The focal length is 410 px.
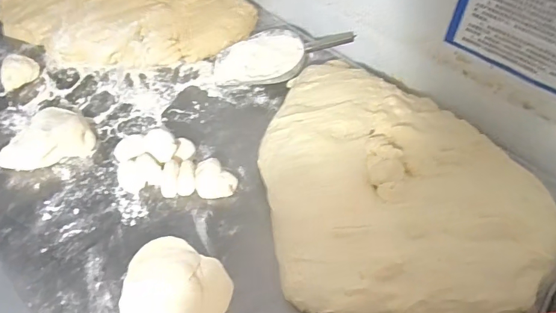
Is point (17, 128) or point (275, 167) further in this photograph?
point (17, 128)

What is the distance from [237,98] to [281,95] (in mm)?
98

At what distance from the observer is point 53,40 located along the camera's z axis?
967 mm

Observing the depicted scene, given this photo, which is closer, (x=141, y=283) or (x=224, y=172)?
(x=141, y=283)

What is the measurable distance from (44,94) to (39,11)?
24.5 cm

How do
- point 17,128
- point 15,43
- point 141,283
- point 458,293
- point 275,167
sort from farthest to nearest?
point 15,43 > point 17,128 > point 275,167 > point 141,283 > point 458,293

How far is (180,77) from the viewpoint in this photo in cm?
93.2

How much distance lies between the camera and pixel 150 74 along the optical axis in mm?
948

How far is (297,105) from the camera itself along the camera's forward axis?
762mm

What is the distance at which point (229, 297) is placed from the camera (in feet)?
2.123

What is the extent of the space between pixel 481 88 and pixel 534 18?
0.551 feet

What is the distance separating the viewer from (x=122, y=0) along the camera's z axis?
987 millimetres

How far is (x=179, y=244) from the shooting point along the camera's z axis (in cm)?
68.2

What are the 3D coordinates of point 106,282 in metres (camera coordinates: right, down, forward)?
(-0.273, 0.200, 0.653)

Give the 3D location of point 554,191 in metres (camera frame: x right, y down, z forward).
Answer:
(0.512, 0.065, 0.758)

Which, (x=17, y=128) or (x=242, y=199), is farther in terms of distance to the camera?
(x=17, y=128)

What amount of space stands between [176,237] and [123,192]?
14.8 centimetres

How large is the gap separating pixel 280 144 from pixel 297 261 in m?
0.211

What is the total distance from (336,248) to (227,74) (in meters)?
0.491

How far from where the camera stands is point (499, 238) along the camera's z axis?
559 millimetres

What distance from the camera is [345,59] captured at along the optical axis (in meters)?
0.933

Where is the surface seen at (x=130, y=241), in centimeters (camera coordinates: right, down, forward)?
(-25.2, 14.4, 69.8)

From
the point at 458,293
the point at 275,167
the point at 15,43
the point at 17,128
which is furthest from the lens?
the point at 15,43
